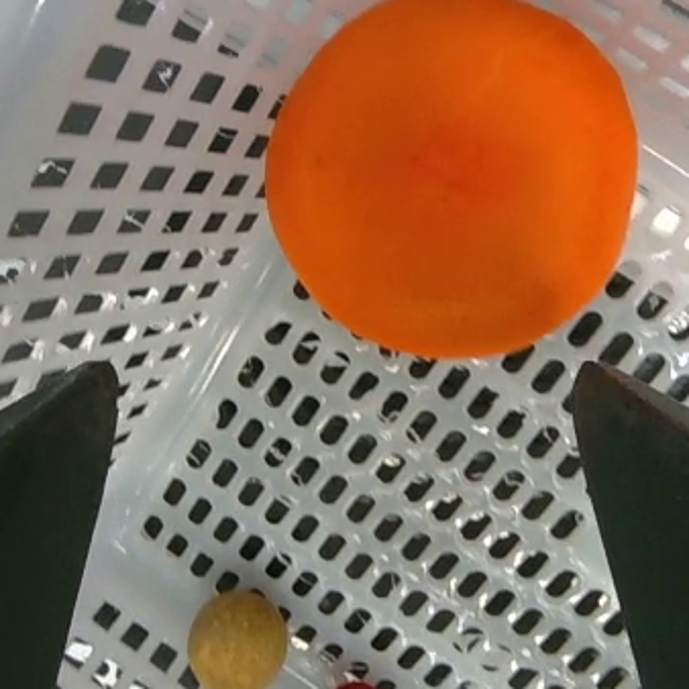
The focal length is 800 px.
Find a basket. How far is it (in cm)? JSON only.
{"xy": [100, 27], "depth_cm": 12.0}
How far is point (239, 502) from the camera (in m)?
0.24
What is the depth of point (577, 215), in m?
0.14
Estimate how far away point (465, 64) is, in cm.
14.2
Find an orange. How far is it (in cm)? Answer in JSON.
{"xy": [449, 170], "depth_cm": 14.5}
